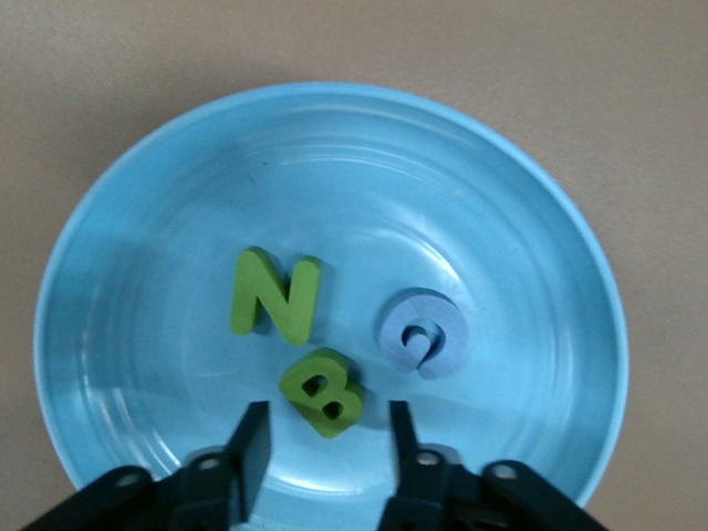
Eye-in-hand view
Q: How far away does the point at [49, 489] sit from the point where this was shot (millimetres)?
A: Approximately 181 mm.
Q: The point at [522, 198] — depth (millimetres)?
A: Approximately 139 mm.
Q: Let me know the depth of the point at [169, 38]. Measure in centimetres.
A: Approximately 14.2 cm.
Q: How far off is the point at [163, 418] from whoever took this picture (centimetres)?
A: Approximately 16.6 cm.
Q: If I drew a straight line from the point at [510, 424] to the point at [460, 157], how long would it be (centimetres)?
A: Approximately 10.1 cm.
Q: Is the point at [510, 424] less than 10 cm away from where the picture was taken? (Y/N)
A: N.
